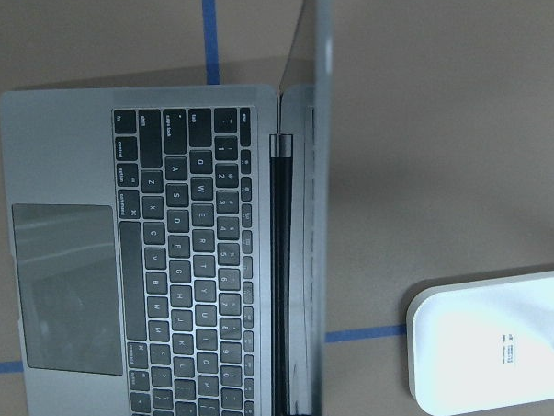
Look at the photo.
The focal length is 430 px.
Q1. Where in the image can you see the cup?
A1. I can't spot any cup.

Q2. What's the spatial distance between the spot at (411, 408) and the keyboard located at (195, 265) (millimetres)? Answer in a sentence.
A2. Taking depth into account, the spot at (411, 408) and the keyboard located at (195, 265) are 244 millimeters apart.

